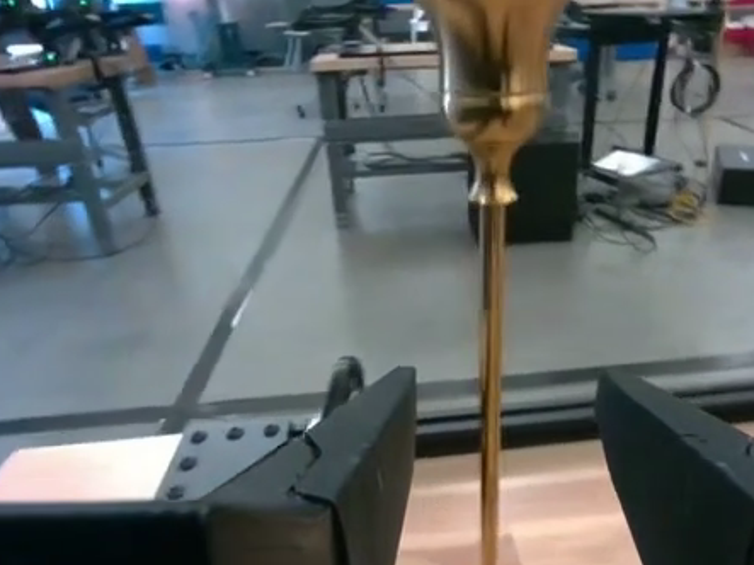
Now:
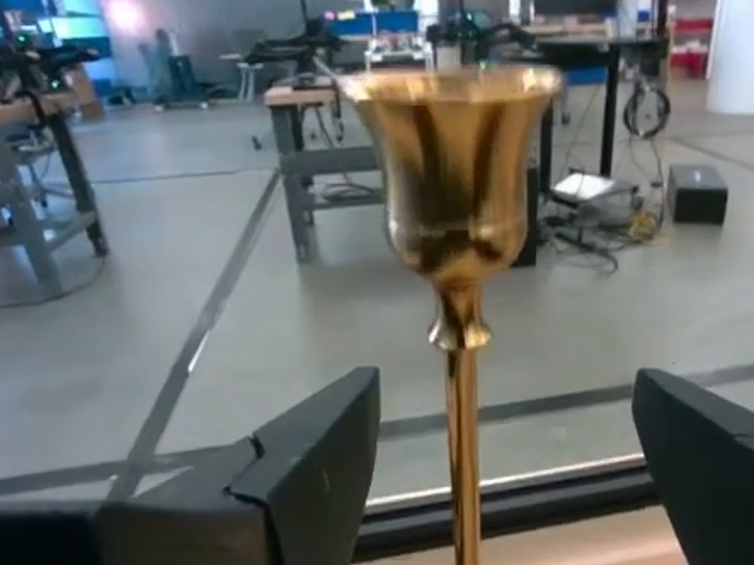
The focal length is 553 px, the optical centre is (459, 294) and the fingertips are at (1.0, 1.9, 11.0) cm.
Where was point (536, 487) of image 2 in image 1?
[566, 407]
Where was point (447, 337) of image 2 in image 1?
[483, 193]
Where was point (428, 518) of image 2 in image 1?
[460, 426]
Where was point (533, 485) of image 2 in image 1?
[563, 405]
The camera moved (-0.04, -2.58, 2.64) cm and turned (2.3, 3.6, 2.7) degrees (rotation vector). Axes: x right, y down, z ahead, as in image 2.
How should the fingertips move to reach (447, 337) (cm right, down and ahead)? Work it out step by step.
Same point in image 1: (483, 193)
Lens distortion: small
Corrected for the turn = (483, 193) rotated by (-2.3, -3.6, -2.7) degrees = (444, 216)
Shift in y = 216 - 337 = -121 px
Pixels from centre = 216 - 294 = -78 px
Depth = (focal length × move down - pixels from centre × move ahead) / shift = (553 × (-2.58) - (-78) × 2.64) / (-121) = (-1426.74 - (-205.92)) / (-121) = -1220.82 / (-121) = 10.1 cm
Right of the camera = (x - centre x) × depth / focal length = (447 - 459) × 10.1 / 553 = -0.2 cm
Down from the camera = (y - centre y) × depth / focal length = (337 - 294) × 10.1 / 553 = 0.8 cm
Offset = (right, down, depth) - fingertips = (-0.2, 0.8, 10.1) - (1.0, 1.9, 11.0) = (-1.2, -1.1, -0.9) cm
Between the fingers? maybe
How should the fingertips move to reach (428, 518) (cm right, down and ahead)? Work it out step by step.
Same point in image 1: (460, 426)
Lens distortion: small
Corrected for the turn = (460, 426) rotated by (-2.3, -3.6, -2.7) degrees = (432, 451)
Shift in y = 451 - 518 = -67 px
Pixels from centre = 451 - 294 = 157 px
Depth = (focal length × move down - pixels from centre × move ahead) / shift = (553 × (-2.58) - 157 × 2.64) / (-67) = (-1426.74 - 414.48) / (-67) = -1841.22 / (-67) = 27.5 cm
Right of the camera = (x - centre x) × depth / focal length = (428 - 459) × 27.5 / 553 = -1.5 cm
Down from the camera = (y - centre y) × depth / focal length = (518 - 294) × 27.5 / 553 = 11.1 cm
Offset = (right, down, depth) - fingertips = (-1.5, 11.1, 27.5) - (1.0, 1.9, 11.0) = (-2.5, 9.2, 16.5) cm
Between the fingers? no
